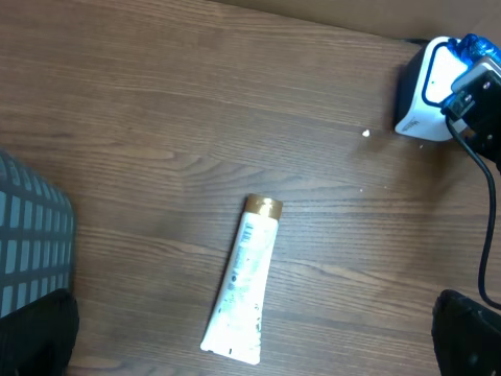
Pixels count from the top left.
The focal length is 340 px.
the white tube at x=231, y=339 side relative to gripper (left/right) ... Left.
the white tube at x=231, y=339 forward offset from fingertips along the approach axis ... 23.3 centimetres.
